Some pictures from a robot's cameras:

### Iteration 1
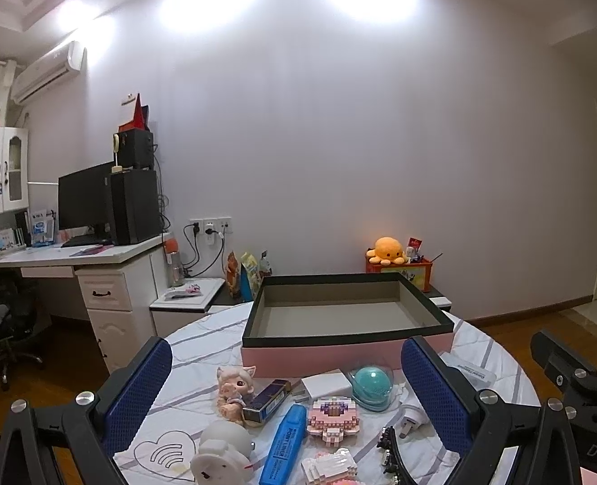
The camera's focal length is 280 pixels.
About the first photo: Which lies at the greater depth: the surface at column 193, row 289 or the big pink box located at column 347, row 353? surface at column 193, row 289

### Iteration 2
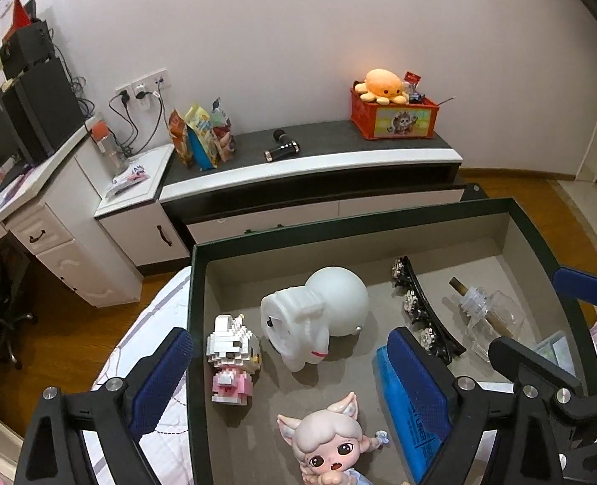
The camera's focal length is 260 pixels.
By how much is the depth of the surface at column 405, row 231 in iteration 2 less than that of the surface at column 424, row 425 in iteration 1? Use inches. 1.2
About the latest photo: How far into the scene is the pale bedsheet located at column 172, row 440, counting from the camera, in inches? 5.0

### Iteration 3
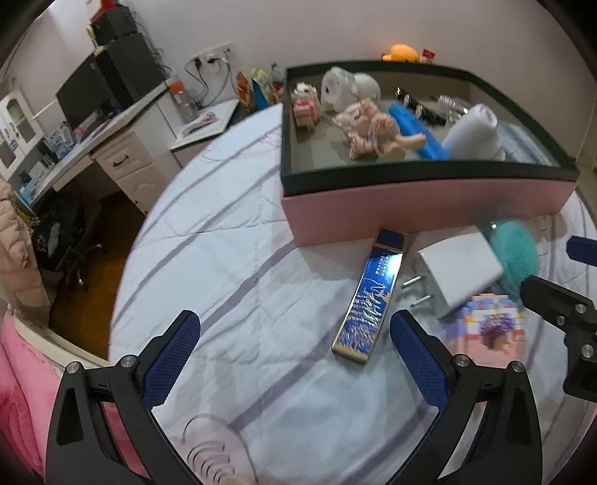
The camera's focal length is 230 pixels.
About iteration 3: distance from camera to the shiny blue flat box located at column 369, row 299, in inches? 4.4
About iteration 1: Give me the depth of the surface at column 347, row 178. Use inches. 57.2
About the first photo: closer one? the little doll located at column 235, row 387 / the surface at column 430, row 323 little doll located at column 235, row 387
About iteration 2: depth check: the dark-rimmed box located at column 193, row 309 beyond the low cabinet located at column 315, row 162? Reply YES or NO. NO
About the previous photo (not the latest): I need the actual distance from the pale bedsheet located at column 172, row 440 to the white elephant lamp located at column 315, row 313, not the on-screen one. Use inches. 5.6
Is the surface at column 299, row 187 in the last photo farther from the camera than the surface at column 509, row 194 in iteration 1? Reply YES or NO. NO
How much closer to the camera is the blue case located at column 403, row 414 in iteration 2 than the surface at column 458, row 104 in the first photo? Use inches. 48.8
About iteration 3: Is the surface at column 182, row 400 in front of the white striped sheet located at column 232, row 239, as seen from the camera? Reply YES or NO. YES
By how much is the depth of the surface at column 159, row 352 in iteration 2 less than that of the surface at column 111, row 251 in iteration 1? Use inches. 37.8
